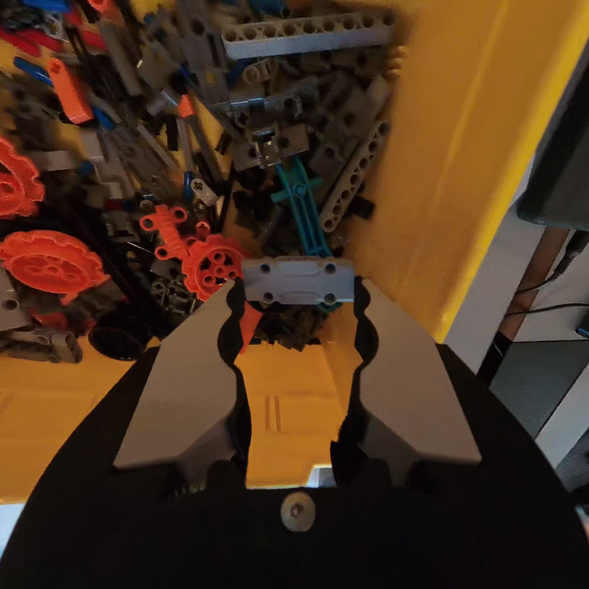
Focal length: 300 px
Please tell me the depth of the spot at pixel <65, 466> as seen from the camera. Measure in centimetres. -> 6.1 centimetres
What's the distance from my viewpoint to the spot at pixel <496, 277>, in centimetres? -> 21.9 centimetres
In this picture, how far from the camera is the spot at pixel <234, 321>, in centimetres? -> 10.5 centimetres
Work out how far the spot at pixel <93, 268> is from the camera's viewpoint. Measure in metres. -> 0.156 metres
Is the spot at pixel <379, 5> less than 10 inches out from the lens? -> yes
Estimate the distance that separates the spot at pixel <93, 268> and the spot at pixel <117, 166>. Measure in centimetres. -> 5.3 centimetres
